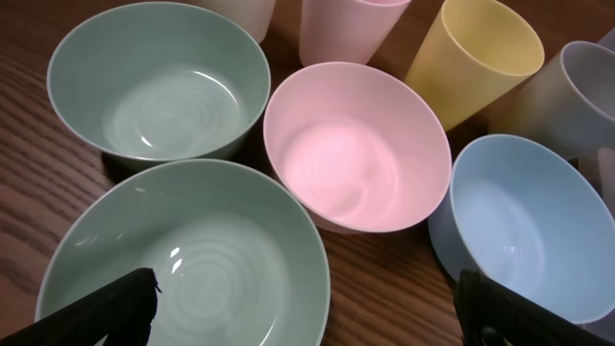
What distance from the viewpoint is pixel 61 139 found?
0.649 feet

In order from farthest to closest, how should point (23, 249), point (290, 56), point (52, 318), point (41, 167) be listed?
point (290, 56), point (41, 167), point (23, 249), point (52, 318)

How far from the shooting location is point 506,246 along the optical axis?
0.231 meters

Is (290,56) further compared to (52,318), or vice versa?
(290,56)

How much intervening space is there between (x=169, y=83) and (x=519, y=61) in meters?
0.253

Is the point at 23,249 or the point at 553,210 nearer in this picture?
the point at 23,249

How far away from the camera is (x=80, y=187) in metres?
0.187

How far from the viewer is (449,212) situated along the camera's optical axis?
0.184m

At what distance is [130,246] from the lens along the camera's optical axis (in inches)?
6.55

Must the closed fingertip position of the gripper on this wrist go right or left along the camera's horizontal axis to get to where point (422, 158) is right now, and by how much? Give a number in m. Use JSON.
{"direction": "right", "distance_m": 0.080}

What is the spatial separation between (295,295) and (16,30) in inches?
10.79

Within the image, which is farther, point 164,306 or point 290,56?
point 290,56

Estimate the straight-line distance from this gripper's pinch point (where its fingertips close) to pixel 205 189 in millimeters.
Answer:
102

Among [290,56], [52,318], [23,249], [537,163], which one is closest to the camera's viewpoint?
[52,318]

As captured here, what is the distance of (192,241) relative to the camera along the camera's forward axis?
187 mm

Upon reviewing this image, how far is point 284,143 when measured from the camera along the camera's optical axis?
0.227 m

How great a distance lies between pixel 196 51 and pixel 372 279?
207 mm

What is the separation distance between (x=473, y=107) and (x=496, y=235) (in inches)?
3.86

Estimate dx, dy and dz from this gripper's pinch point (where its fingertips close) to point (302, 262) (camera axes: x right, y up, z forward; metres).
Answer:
(-0.002, -0.015, 0.077)

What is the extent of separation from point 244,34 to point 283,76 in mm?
56

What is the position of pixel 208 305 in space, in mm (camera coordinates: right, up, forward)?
(-56, -74, 174)

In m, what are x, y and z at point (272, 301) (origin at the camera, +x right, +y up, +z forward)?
(-0.021, -0.075, 0.182)

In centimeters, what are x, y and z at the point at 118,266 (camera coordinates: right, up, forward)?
(-10.1, -4.9, 16.4)

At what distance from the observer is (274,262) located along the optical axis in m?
0.193

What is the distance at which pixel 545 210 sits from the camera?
0.232m

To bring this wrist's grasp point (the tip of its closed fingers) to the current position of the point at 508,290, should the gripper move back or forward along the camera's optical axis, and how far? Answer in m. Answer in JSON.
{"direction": "back", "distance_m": 0.019}

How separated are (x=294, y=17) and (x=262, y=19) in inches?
2.37
